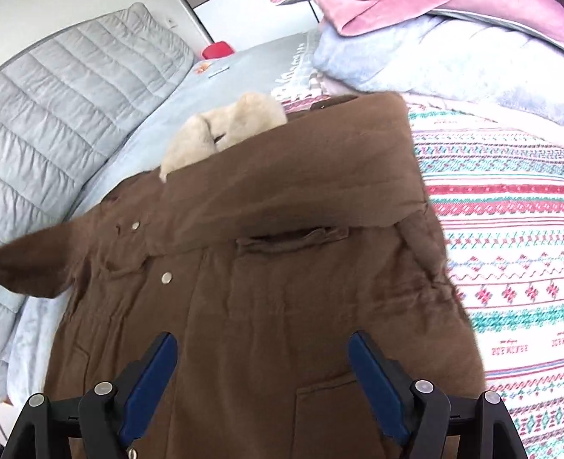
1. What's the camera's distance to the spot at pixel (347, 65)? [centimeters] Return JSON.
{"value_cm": 35.4}
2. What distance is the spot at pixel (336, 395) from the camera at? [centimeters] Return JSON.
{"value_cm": 16.3}
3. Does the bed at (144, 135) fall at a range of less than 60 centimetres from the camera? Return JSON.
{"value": false}
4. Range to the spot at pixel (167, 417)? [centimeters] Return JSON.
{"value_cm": 18.6}
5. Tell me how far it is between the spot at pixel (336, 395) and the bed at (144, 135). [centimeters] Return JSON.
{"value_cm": 89.6}
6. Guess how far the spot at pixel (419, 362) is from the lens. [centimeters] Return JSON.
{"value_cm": 15.4}
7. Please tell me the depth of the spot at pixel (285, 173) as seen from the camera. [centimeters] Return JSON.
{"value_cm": 33.1}
